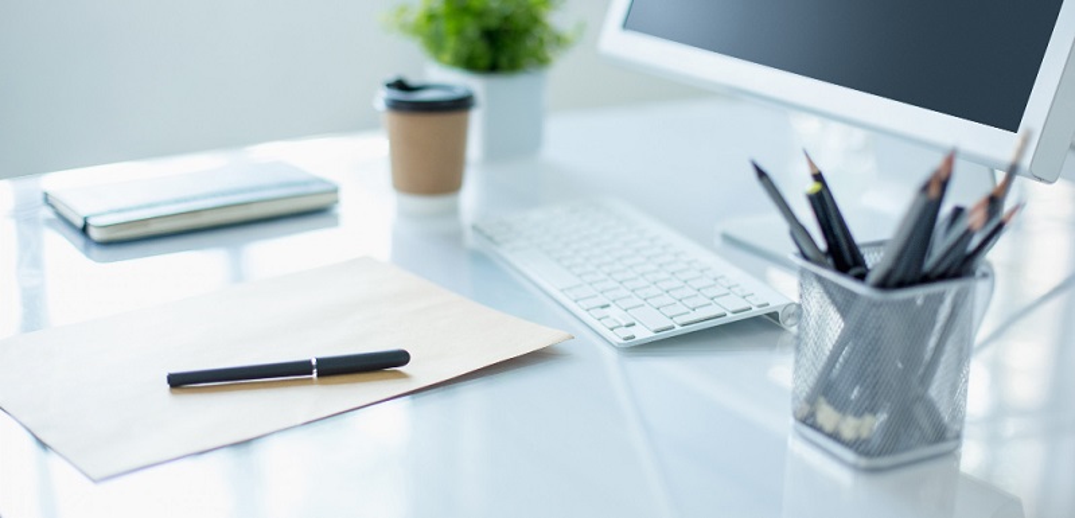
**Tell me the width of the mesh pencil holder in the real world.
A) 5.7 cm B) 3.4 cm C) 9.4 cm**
C) 9.4 cm

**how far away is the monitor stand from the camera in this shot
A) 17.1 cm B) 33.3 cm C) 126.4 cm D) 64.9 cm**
C) 126.4 cm

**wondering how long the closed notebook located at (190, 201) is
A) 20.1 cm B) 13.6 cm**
A) 20.1 cm

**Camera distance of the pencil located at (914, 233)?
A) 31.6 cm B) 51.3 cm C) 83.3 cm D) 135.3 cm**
C) 83.3 cm

